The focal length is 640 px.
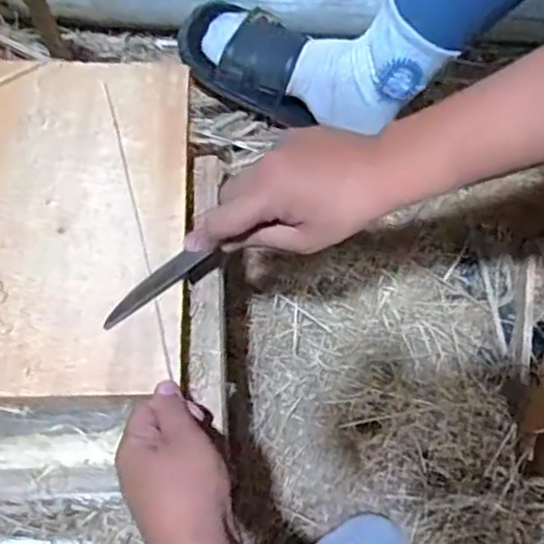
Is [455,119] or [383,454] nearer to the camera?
[455,119]

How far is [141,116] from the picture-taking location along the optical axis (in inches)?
20.99

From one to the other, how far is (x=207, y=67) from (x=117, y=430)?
0.451 meters

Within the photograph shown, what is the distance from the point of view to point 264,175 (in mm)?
451

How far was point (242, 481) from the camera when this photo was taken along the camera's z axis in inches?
26.48

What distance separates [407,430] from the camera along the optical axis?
2.376ft

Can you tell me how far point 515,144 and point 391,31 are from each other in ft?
1.039

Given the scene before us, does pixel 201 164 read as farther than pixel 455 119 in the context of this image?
Yes

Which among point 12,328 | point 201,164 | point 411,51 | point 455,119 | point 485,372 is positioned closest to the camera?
point 455,119

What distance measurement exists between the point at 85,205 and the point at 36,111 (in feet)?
0.313

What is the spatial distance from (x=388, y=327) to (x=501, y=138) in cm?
38.4

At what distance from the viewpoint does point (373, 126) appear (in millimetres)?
742

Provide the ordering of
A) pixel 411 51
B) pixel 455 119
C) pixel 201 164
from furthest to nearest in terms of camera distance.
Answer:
pixel 411 51 → pixel 201 164 → pixel 455 119

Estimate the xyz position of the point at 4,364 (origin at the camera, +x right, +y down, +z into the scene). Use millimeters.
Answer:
(-195, 67, 455)

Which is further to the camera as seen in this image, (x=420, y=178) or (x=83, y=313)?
(x=83, y=313)

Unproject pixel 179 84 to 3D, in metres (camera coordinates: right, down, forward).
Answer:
(-0.079, -0.161, 0.545)

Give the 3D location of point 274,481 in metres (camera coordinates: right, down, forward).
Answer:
(0.002, 0.224, 0.685)

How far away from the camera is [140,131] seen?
530mm

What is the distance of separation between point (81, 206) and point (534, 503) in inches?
22.00

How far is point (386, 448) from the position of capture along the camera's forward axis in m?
0.717

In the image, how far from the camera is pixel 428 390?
28.62 inches

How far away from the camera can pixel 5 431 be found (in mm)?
481

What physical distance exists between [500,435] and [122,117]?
20.45 inches
